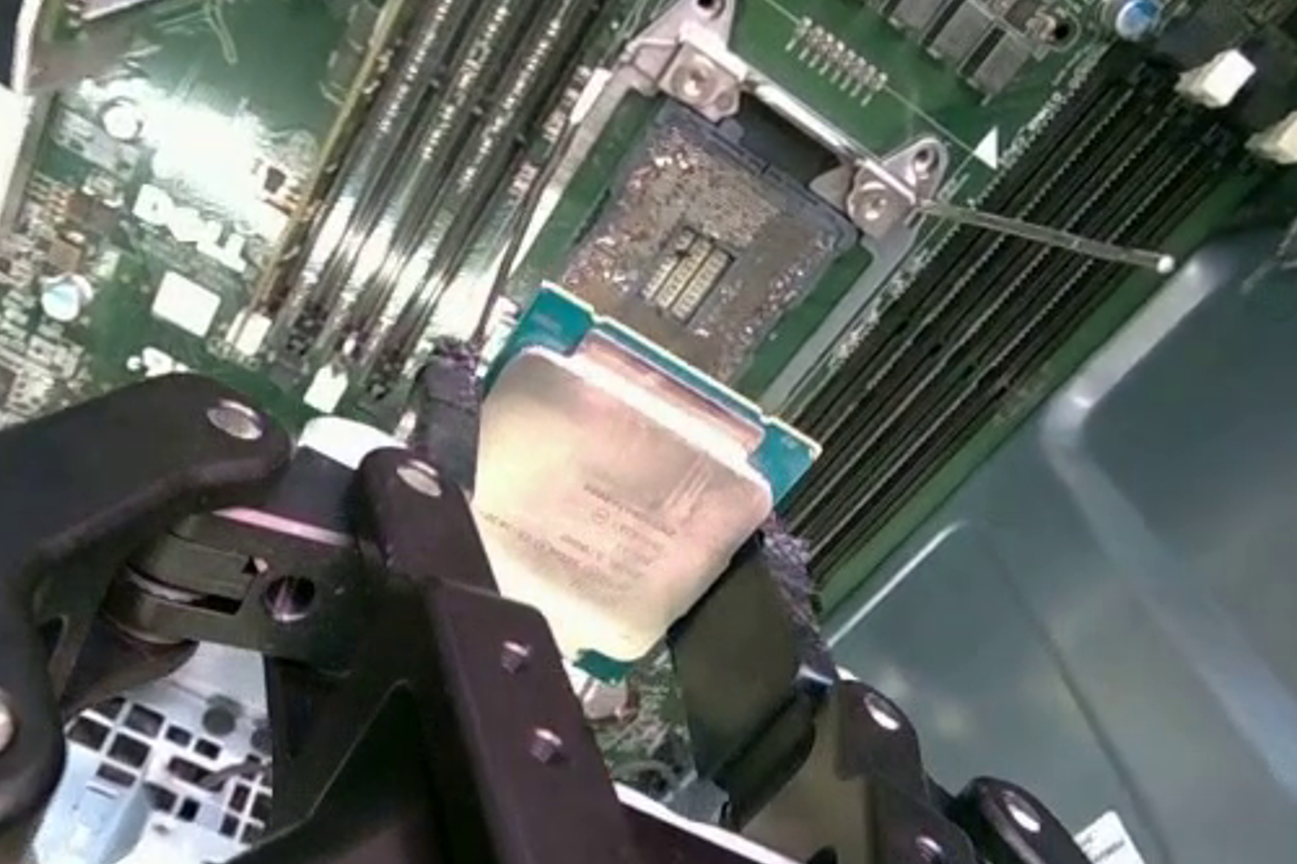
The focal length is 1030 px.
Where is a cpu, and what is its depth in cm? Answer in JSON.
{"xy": [623, 483], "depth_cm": 14.3}
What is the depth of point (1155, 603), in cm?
19.3
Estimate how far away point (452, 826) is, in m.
0.073
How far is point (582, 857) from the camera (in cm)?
6.9
